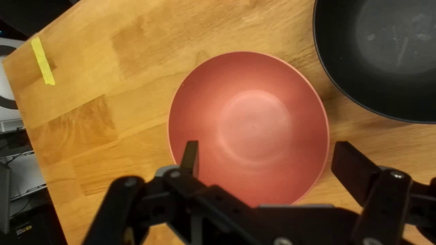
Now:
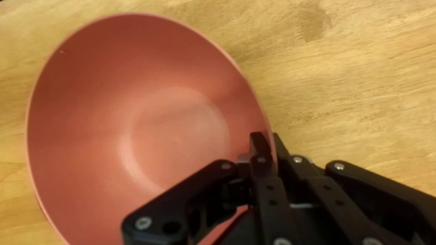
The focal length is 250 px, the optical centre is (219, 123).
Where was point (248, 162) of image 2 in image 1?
on the gripper
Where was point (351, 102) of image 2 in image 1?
out of view
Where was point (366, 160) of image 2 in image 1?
out of view
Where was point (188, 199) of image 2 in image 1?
on the gripper
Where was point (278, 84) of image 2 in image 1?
out of view
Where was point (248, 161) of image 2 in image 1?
on the gripper
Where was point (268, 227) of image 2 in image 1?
on the gripper
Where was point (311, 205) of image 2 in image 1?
on the gripper
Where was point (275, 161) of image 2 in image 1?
on the gripper
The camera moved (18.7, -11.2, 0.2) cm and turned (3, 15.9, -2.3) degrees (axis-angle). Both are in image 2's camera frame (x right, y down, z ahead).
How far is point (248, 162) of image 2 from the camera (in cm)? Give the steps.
Same point in image 1: it moves with the camera, so can't triangulate
Depth ≈ 13.2 cm
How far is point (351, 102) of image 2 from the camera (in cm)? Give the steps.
Same point in image 1: out of view, so can't triangulate
Depth ≈ 25.1 cm
